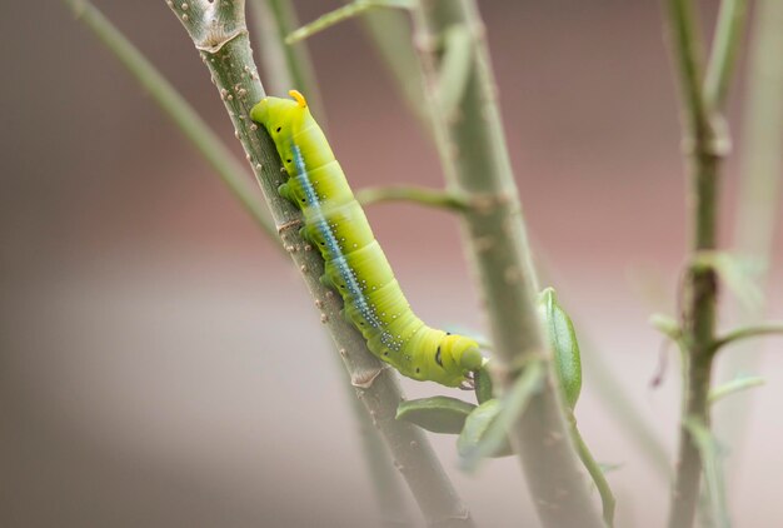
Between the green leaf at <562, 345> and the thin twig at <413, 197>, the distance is 10.2 cm.
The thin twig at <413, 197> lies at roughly 28.2 cm from the camera.
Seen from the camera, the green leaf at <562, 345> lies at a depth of 37.2 cm.
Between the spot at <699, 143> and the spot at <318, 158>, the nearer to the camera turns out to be the spot at <699, 143>.
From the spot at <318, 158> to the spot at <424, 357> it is 6.6 cm.
